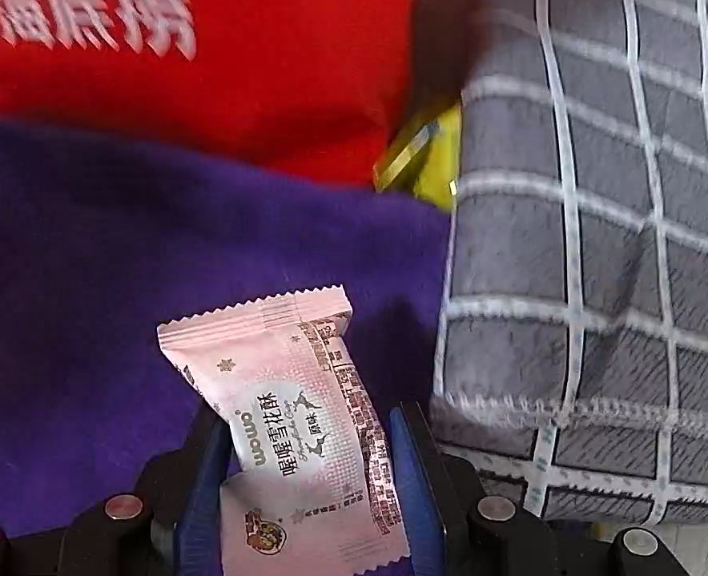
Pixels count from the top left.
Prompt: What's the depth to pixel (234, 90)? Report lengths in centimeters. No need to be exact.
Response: 15 centimeters

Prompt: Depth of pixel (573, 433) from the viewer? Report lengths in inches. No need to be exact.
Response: 5 inches

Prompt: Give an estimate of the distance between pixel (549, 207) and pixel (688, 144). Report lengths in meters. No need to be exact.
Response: 0.09 meters

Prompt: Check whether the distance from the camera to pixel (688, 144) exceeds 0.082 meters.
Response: yes

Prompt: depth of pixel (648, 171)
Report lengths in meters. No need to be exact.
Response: 0.15 meters

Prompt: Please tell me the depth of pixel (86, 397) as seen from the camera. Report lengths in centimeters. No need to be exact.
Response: 16 centimeters

